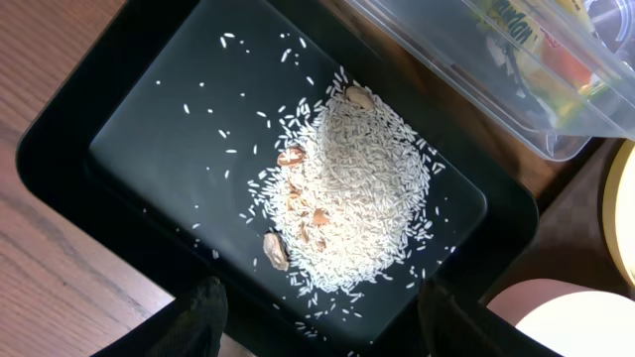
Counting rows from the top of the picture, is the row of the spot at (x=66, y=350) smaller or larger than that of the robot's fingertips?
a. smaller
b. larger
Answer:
b
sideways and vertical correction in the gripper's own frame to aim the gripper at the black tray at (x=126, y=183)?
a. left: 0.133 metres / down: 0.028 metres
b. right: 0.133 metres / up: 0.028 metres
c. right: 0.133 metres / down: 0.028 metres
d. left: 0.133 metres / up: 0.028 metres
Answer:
a
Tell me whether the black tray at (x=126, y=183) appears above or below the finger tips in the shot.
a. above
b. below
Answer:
a
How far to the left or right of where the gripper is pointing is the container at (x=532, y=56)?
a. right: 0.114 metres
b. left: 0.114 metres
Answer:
a
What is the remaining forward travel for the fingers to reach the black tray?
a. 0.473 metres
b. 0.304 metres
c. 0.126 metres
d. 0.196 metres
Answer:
c
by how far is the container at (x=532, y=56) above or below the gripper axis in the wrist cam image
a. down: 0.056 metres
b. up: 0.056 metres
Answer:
b
